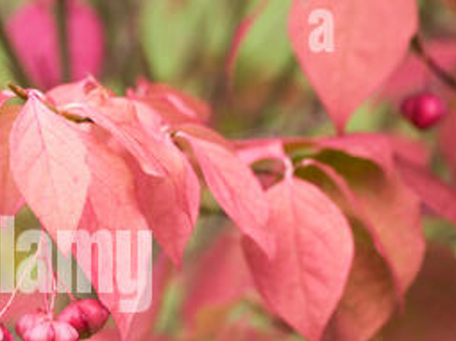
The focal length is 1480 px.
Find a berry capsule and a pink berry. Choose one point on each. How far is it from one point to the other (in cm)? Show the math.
Berry capsule: at (84, 316), depth ≈ 33.5 cm
Pink berry: at (50, 340), depth ≈ 32.5 cm
Gap in the image plane ≈ 0.9 cm
Depth gap = 33.5 - 32.5 = 1.0 cm
Total distance = √(gap in the image plane² + depth gap²) = √(0.9² + 1.0²) = 1.3 cm
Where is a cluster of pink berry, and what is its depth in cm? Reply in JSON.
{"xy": [40, 336], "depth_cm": 32.5}
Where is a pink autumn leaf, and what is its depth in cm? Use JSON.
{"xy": [303, 257], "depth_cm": 34.6}
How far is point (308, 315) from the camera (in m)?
0.34
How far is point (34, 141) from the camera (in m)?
0.31
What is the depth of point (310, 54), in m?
0.36
